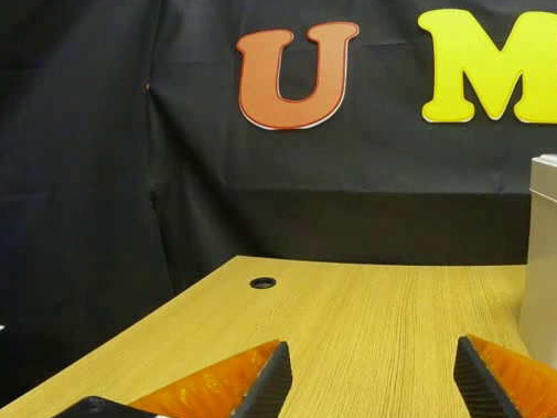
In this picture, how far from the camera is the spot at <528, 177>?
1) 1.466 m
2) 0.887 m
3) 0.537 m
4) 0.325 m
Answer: 3
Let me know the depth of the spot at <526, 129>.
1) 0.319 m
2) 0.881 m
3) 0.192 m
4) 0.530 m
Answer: 4
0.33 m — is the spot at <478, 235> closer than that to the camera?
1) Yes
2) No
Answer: 2
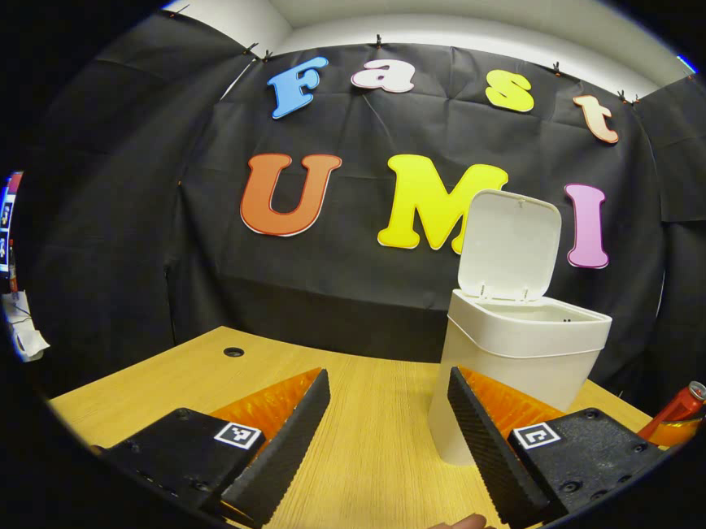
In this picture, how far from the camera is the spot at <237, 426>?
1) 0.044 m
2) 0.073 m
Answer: 2
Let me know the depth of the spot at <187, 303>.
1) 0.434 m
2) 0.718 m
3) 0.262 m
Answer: 2
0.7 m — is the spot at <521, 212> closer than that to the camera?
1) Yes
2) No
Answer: 1
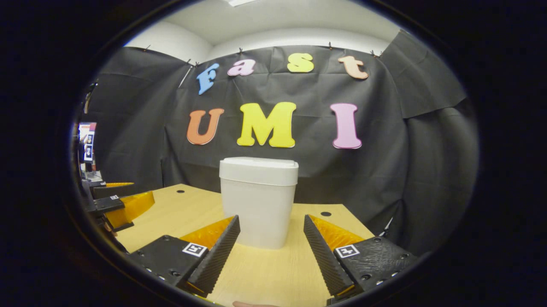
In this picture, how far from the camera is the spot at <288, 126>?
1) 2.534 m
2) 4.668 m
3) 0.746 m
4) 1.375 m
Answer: 3
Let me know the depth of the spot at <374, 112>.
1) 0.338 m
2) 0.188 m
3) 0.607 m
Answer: 3
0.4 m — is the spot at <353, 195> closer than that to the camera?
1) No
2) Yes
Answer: 1
